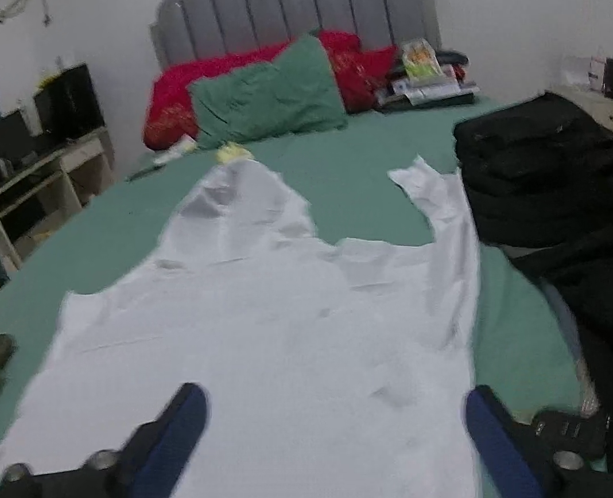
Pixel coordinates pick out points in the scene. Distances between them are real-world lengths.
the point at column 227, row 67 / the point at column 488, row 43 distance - 140.1 cm
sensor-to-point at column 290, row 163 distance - 86.7 cm
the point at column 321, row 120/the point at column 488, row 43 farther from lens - The point at column 488, row 43
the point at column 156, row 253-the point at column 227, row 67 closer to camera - The point at column 156, row 253
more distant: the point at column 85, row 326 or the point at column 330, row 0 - The point at column 330, row 0
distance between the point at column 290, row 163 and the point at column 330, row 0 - 127.1 cm
